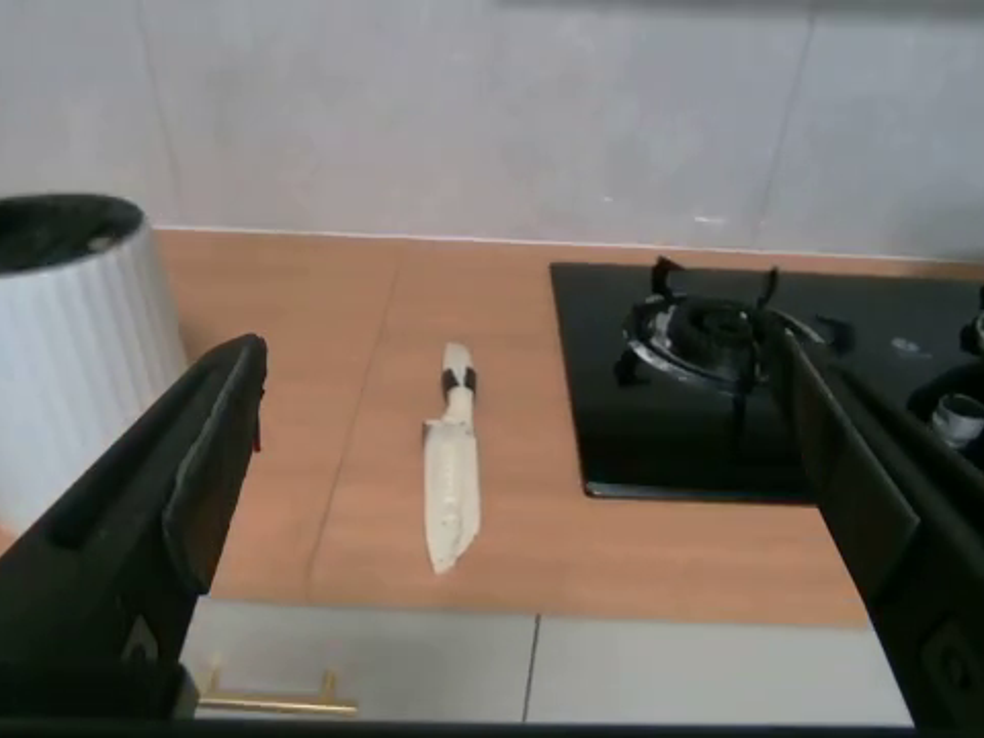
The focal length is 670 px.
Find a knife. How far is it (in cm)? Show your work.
Position in the image: (454, 509)
Edges: (425, 458), (476, 458)
Span in pixels = 476 − 425 = 51 px
Physical span ≈ 4.0 cm
Distance from the camera = focal length × physical span / span in pixels = 670 × 4.0 / 51 = 52.5 cm
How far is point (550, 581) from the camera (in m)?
0.448
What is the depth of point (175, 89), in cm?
83.6
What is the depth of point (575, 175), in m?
0.892
